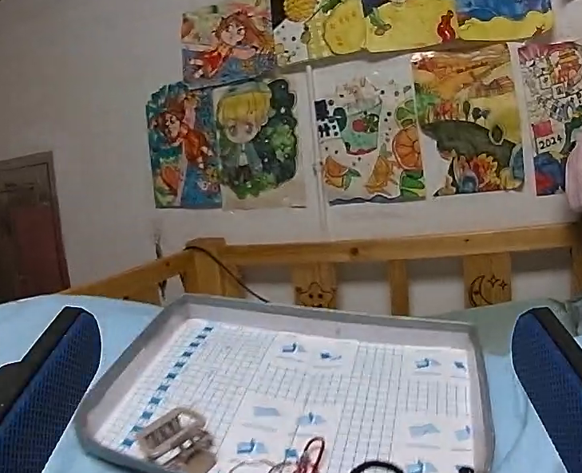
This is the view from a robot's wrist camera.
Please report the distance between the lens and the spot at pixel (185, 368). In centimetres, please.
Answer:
Close to 49.4 cm.
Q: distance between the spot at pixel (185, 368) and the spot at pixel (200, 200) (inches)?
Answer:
Roughly 37.5 in.
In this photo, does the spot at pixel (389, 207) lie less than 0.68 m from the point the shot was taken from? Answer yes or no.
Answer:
No.
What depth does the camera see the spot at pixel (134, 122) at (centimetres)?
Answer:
Close to 145.1 cm.
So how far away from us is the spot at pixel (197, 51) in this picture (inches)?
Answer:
52.3 in from the camera.
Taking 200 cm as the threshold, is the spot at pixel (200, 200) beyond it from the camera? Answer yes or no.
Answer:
No.
